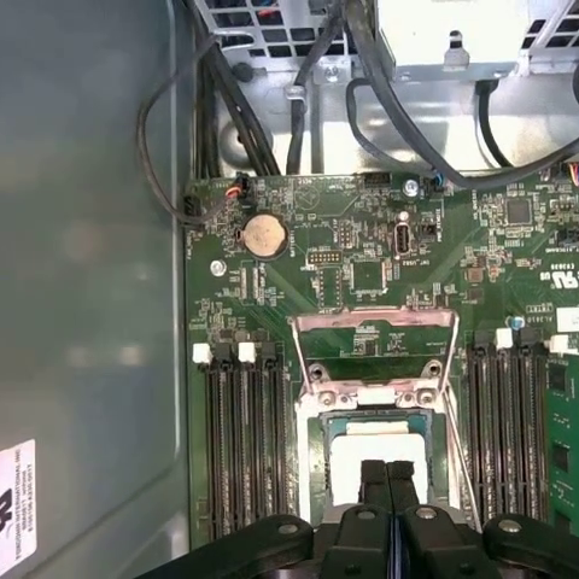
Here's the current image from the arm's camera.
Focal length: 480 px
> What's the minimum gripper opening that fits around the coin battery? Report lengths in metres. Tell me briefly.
0.022 m, roughly.
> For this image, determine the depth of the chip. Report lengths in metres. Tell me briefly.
Depth: 0.218 m.
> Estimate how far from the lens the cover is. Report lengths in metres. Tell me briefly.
Looks like 0.218 m.
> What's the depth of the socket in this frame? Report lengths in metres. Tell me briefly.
That's 0.224 m.
